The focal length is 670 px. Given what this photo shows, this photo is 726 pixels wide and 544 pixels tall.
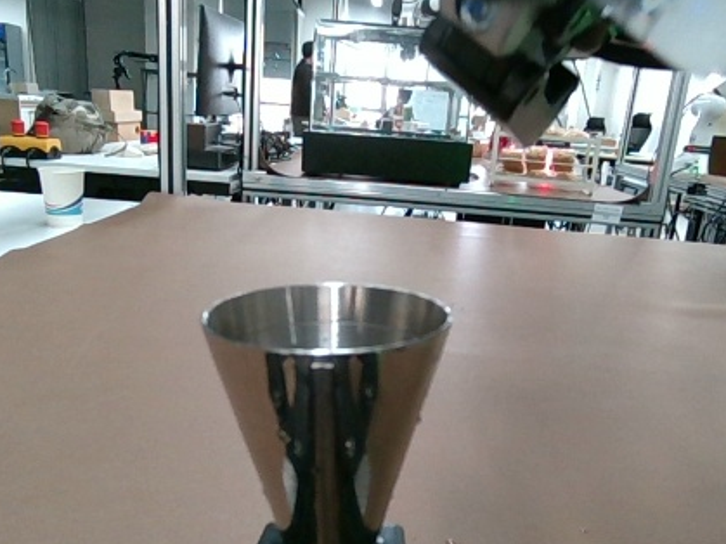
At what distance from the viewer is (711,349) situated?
25.46 inches

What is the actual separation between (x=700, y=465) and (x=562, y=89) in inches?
10.30

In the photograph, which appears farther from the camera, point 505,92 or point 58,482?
point 58,482

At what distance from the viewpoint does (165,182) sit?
4.324 ft

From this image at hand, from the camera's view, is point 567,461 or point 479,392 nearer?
point 567,461

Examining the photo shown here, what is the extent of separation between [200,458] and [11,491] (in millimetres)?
96

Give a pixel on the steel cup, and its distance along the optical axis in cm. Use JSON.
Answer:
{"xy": [328, 413], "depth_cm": 10.3}

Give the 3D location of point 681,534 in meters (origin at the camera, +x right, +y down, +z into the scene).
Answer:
(0.166, 0.136, 0.333)

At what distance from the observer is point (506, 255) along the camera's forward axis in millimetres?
1024

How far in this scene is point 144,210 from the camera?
1185mm

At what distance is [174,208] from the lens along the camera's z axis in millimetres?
1209

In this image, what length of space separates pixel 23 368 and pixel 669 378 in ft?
1.680

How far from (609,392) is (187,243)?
2.047 ft

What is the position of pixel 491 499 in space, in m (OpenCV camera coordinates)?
(0.070, 0.124, 0.355)

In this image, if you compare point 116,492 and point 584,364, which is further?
point 584,364

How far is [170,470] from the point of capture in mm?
362

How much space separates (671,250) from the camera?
3.885ft

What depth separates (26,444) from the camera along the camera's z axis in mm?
380
